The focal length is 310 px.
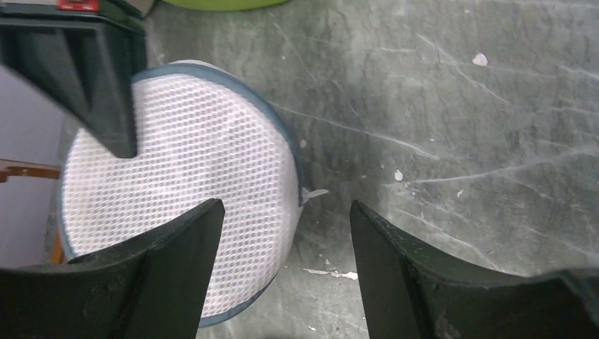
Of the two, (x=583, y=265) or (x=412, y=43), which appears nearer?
(x=583, y=265)

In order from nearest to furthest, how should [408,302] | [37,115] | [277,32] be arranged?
[408,302] < [277,32] < [37,115]

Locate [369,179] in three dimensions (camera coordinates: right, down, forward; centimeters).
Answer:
(6.0, 0.7, 25.9)

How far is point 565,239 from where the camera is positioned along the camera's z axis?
194 mm

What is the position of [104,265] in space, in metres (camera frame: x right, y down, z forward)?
(-0.043, 0.021, 0.068)

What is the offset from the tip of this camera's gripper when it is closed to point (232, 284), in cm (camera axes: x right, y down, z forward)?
(-3.3, 4.9, 3.1)

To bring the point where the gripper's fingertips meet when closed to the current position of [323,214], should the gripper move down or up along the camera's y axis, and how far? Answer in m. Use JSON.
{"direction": "down", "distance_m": 0.021}

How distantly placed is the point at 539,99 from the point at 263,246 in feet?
0.699

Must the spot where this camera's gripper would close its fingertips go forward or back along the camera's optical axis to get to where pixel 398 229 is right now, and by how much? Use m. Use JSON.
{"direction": "back", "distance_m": 0.046}

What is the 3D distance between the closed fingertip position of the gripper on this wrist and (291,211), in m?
0.041

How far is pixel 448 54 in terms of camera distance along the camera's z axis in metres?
0.242

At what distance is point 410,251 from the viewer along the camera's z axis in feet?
0.283

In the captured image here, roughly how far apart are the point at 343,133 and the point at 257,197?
12.4 centimetres

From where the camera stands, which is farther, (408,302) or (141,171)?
(141,171)

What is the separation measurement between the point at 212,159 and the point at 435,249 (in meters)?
0.141

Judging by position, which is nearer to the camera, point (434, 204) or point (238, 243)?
point (238, 243)

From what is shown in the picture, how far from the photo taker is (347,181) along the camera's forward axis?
0.268 meters

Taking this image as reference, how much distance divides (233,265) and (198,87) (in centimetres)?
11.1

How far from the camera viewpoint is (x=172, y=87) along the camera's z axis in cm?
19.4

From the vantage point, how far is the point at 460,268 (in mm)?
73

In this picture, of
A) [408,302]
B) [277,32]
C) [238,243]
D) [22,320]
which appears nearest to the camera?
[22,320]

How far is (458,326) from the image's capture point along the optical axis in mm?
56

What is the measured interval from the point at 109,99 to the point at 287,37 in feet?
0.648

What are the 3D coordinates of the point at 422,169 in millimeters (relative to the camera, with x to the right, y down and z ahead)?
(98, -1, 240)

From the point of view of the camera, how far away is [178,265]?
0.095m

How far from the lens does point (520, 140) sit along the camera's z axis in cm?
21.2

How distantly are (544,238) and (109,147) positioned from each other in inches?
11.39
